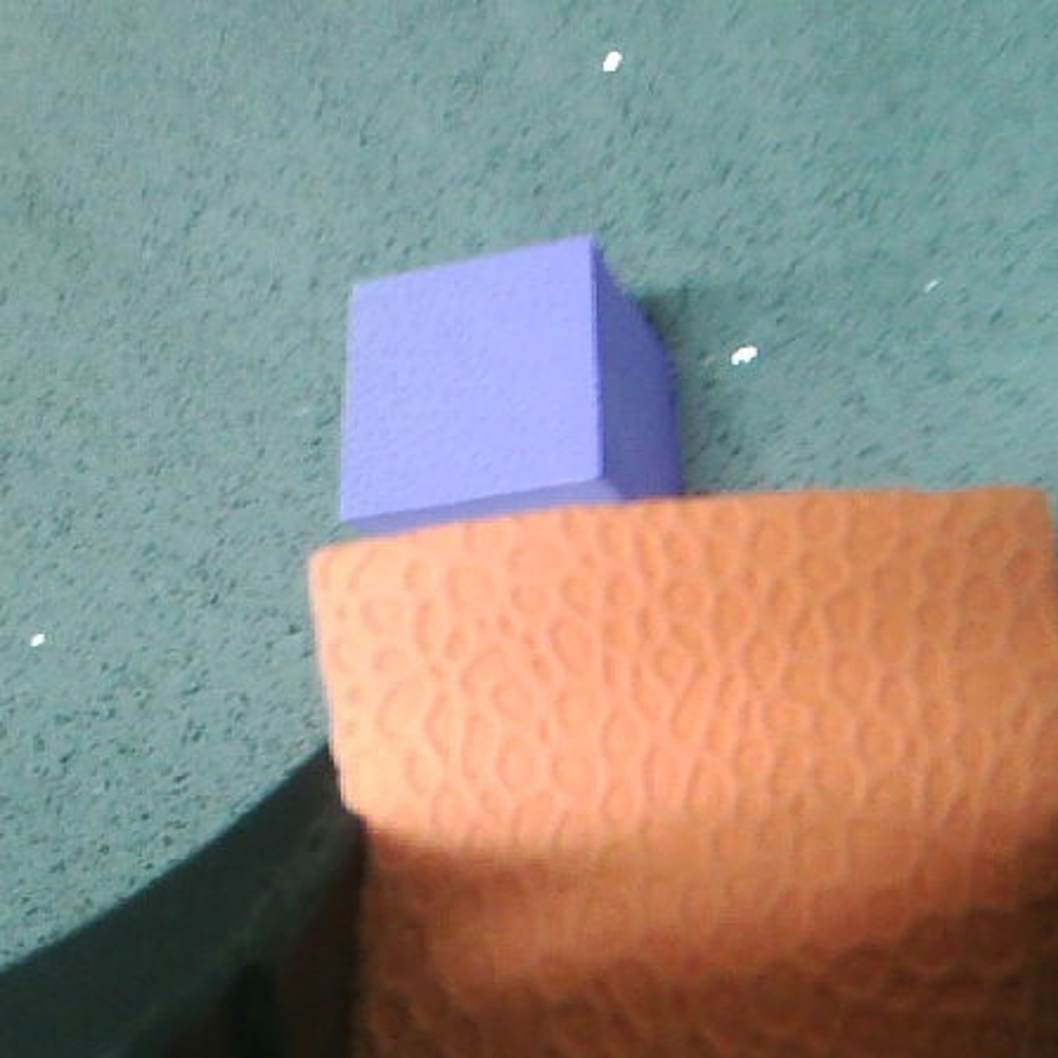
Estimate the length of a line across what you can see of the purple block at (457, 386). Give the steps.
Actual span ≈ 8.1 cm
Endpoints: (344, 401), (668, 359)
Apparent span = √((668 - 344)² + (401 - 359)²) = 327 px
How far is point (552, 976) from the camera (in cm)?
8.8
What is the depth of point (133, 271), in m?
0.377
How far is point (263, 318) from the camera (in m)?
0.355
